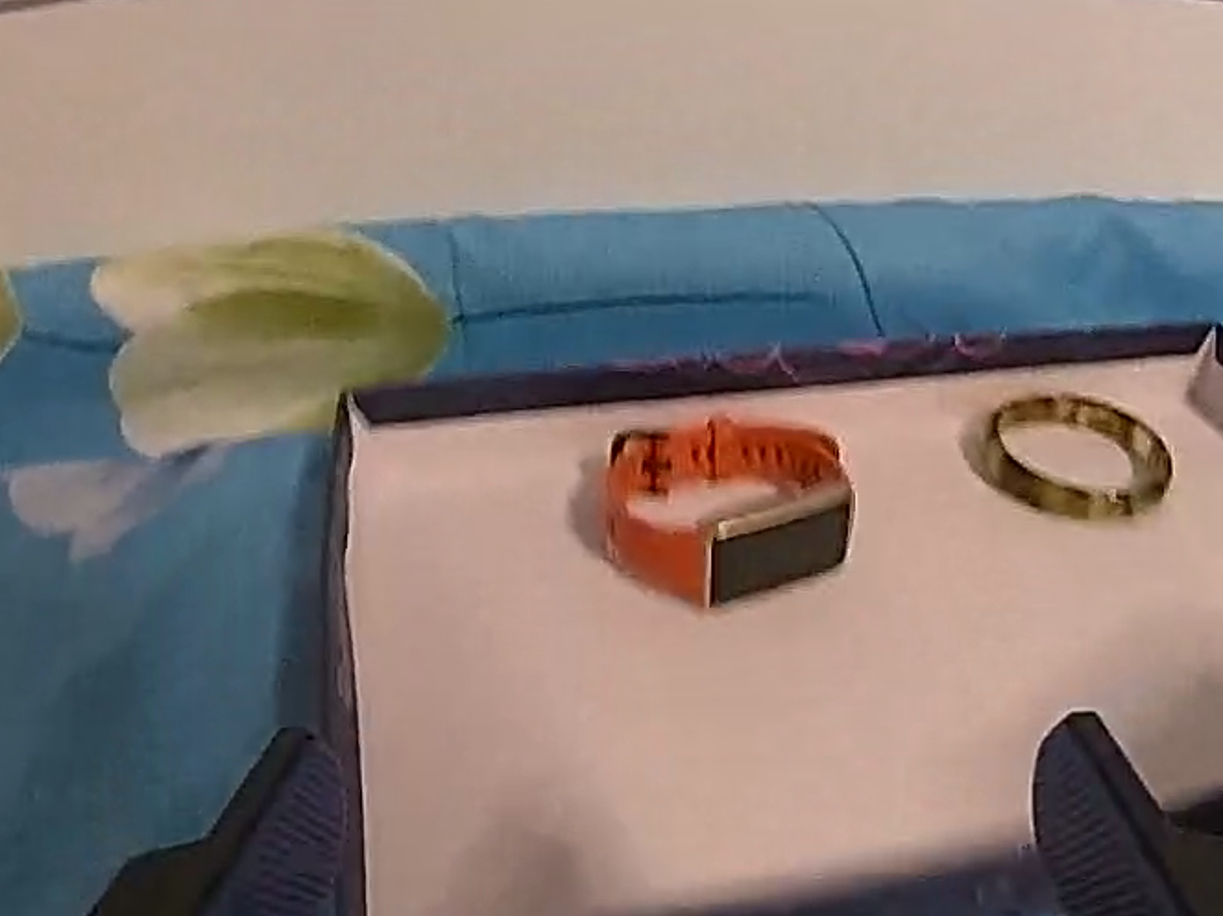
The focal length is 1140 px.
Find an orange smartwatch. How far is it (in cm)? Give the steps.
Position in the image: (750, 553)
Endpoints: (605, 512), (852, 512)
Size in the image = 852 - 605 = 247 px
Actual size ≈ 6.2 cm
Depth = focal length × actual size / size in the image = 1140 × 6.2 / 247 = 28.6 cm
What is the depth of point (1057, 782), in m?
0.109
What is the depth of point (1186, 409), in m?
0.377
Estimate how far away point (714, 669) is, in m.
0.262
